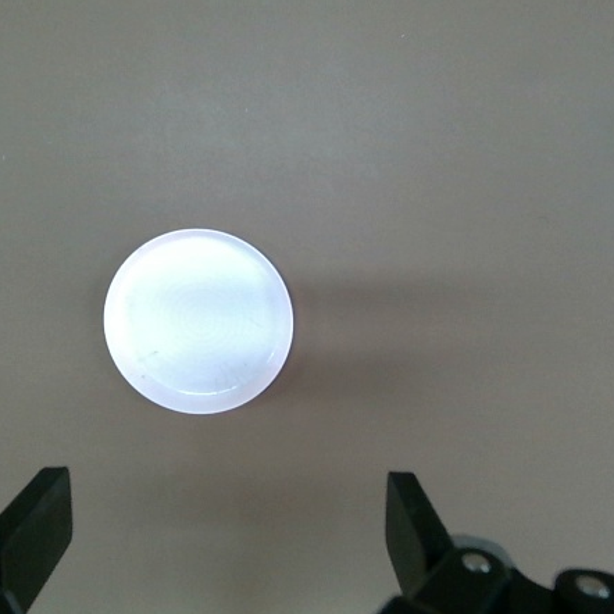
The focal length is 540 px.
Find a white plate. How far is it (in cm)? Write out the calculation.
Position in the image: (199, 310)
Endpoints: (104, 321), (292, 321)
Size in pixels = 292 - 104 = 188 px
Physical size ≈ 18.4 cm
Distance = focal length * physical size / size in pixels = 540 * 18.4 / 188 = 52.9 cm
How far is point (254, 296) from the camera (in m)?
0.531
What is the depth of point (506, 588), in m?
0.099
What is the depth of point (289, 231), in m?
0.525
